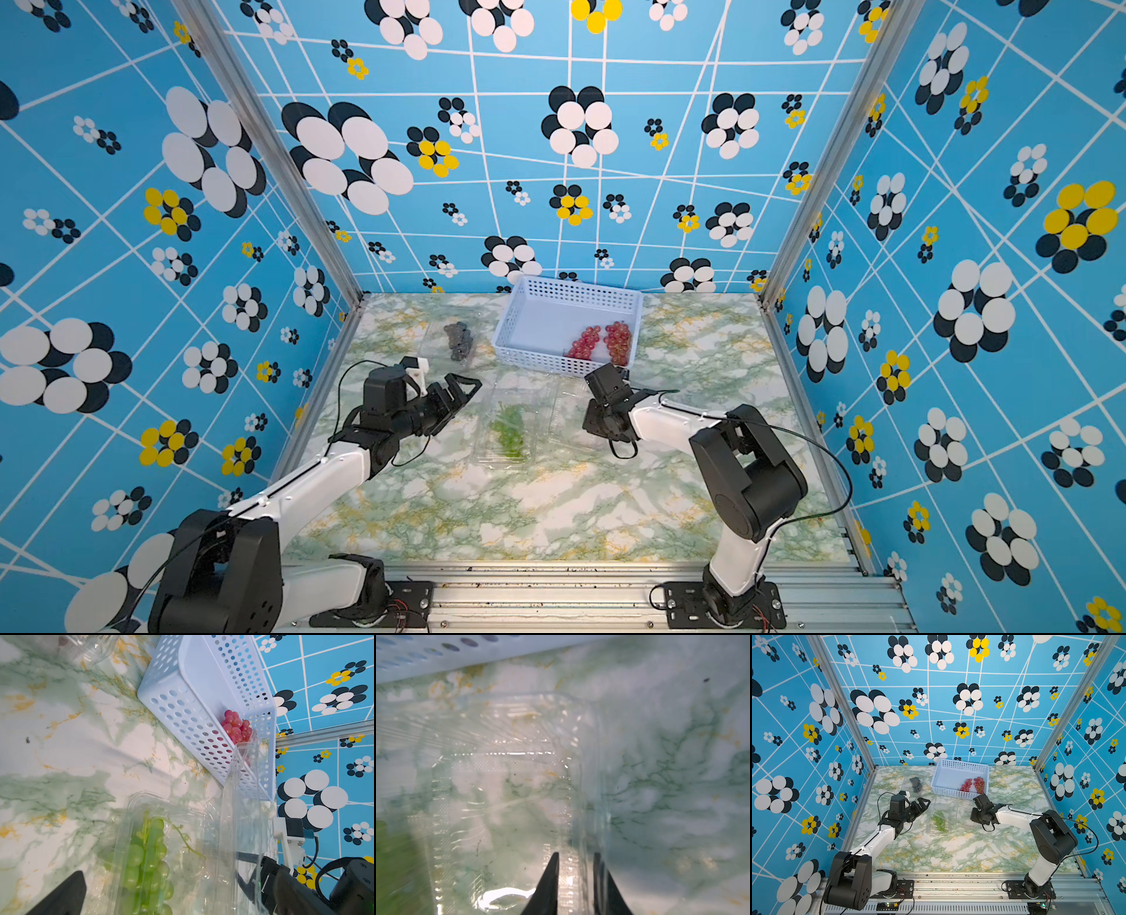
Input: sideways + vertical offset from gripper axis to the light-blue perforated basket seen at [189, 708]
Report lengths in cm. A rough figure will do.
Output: right 2 centimeters, then up 5 centimeters
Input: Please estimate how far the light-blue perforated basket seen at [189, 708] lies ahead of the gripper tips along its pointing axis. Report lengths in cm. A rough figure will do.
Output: 17 centimeters
